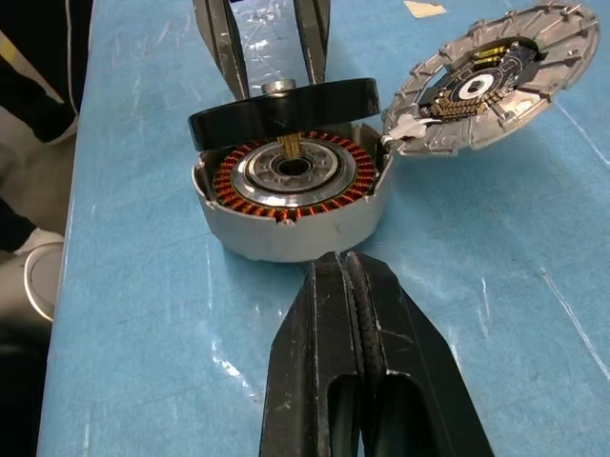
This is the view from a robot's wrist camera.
1. Where along the depth axis is the housing seen at (292, 194), counting from the camera, in inches? Return JSON.
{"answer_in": 6.2}
2. Is the rotor seen at (283, 107) nearer to the point the photo was taken from than pixel (342, 320)? Return JSON.
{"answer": false}
3. How much is the distance from the rotor seen at (283, 107) to the housing seen at (292, 194), in inches? Return JSON.
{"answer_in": 1.7}
4. Pixel (355, 51) vs pixel (319, 240), which is nearer the lens? Return JSON.
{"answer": "pixel (319, 240)"}
5. Please report the distance between the lens and pixel (191, 52). In inches, please. Return JSON.
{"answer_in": 11.1}
6. Say the depth of pixel (566, 267). In inches, please. Return JSON.
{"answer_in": 6.6}
7. Give the depth of pixel (588, 109) relative to the camera. In inches, please. Return JSON.
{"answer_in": 8.3}
8. How far away from the viewer does pixel (266, 294) sit, in inches? Return JSON.
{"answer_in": 6.9}
